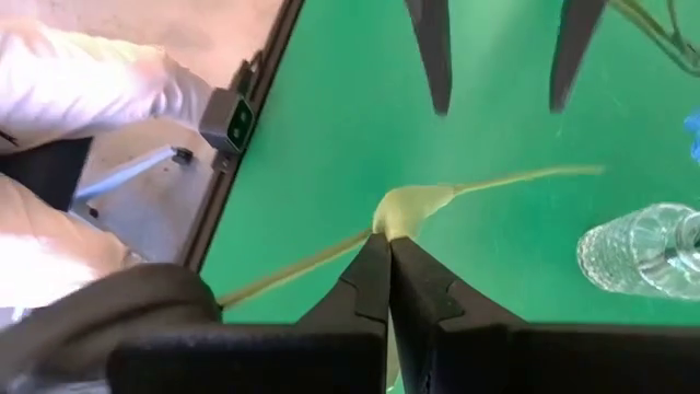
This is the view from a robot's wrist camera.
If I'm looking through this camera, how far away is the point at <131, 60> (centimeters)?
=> 70.5 centimeters.
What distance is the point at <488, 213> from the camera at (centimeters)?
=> 34.2 centimeters.
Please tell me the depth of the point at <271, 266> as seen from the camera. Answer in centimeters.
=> 32.8 centimeters.
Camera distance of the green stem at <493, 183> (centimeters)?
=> 35.0 centimeters.
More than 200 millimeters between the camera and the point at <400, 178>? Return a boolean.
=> True
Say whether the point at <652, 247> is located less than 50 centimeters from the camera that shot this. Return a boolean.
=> True
